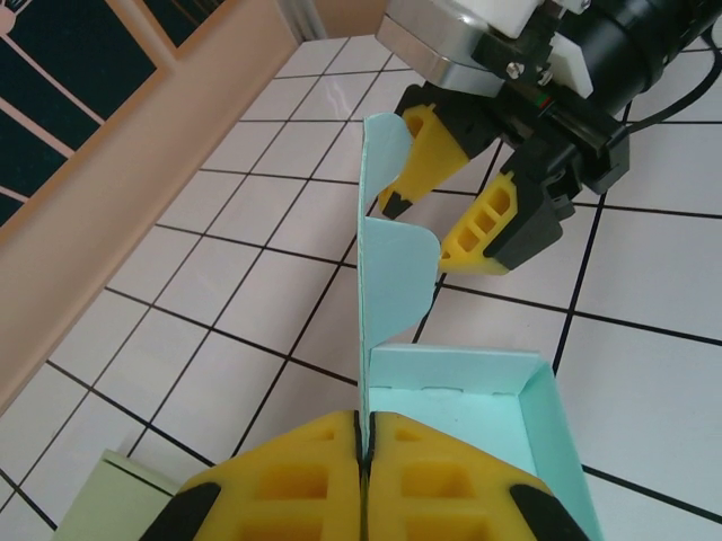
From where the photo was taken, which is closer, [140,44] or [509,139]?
[509,139]

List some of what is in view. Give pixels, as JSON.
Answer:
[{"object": "mint-coloured box", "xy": [395, 283]}]

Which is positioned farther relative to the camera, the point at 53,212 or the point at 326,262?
the point at 53,212

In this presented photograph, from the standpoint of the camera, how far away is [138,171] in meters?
0.583

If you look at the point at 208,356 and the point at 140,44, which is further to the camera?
the point at 140,44

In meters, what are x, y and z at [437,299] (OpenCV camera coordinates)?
(0.063, 0.021, 0.358)

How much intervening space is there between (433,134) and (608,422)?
19.8 cm

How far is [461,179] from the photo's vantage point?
1.389ft

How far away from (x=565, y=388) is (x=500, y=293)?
8.4cm

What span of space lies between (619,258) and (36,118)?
23.12 inches

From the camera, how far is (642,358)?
0.910 ft

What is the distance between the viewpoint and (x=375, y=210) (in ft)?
1.450

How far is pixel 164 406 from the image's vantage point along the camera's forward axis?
39.7 centimetres

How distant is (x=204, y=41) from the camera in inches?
24.86

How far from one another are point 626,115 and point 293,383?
0.374m

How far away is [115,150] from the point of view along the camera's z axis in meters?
0.555

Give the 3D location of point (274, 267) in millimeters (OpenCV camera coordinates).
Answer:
(-84, -5, 448)

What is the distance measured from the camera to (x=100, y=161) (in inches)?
21.41
